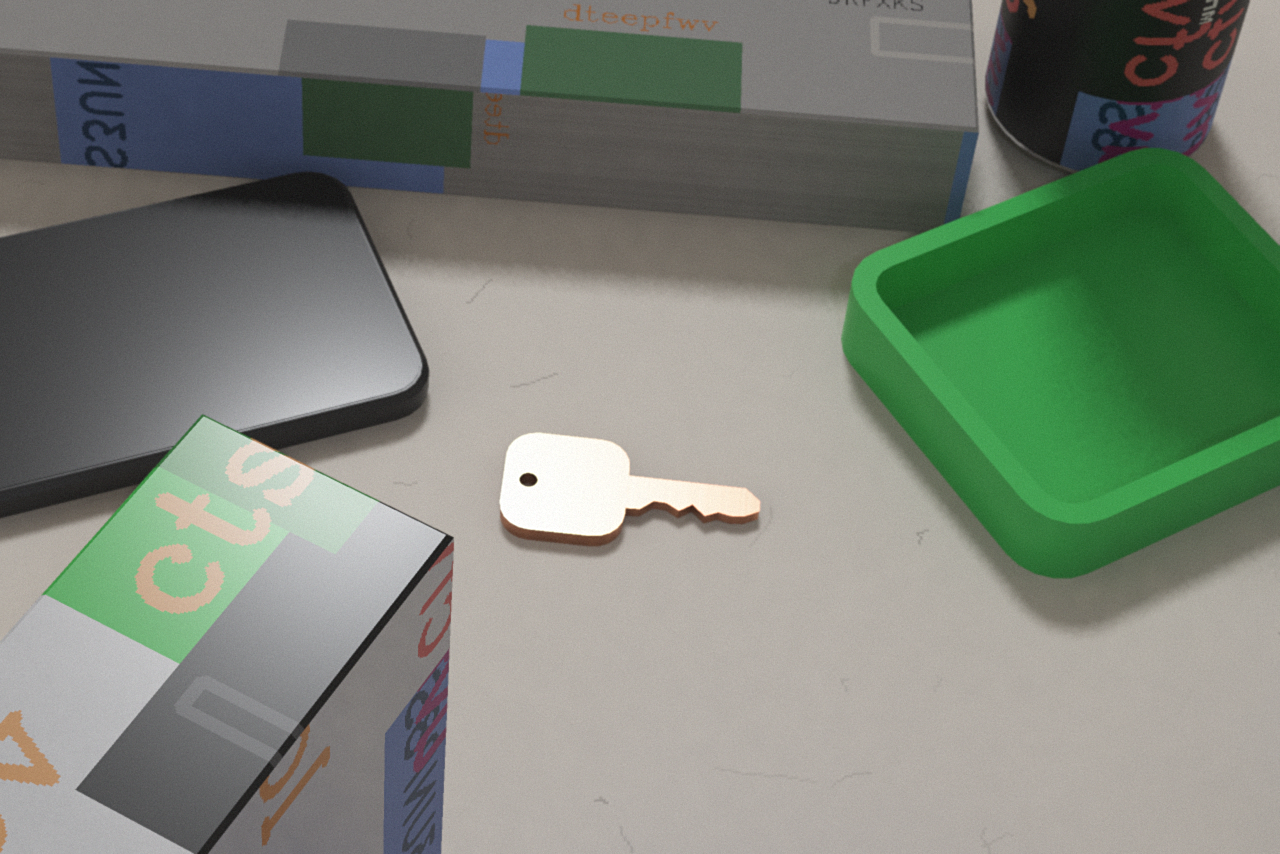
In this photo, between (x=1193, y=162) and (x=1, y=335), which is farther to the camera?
(x=1193, y=162)

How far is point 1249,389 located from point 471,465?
16.6cm

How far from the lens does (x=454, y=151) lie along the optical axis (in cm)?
63.0

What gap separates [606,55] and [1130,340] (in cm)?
12.8

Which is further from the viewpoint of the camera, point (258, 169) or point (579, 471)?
point (258, 169)

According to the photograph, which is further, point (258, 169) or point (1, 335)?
point (258, 169)

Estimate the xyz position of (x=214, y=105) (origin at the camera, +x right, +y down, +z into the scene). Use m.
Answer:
(-0.091, -0.069, 0.623)

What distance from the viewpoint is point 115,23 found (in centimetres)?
62.1

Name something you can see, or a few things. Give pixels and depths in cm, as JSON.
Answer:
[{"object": "key", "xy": [598, 492], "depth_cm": 58.5}]

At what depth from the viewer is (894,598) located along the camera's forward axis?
0.578 metres

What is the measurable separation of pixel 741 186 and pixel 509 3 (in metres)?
0.064

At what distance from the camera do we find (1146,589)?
58.4cm

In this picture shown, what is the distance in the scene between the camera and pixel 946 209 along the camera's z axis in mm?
638

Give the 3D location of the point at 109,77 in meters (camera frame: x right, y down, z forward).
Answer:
(-0.113, -0.074, 0.618)

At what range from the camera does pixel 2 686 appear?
0.352 m

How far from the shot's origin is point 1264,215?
0.656 meters

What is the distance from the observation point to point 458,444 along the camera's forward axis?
0.595 metres

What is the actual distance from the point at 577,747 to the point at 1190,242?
19.3 cm
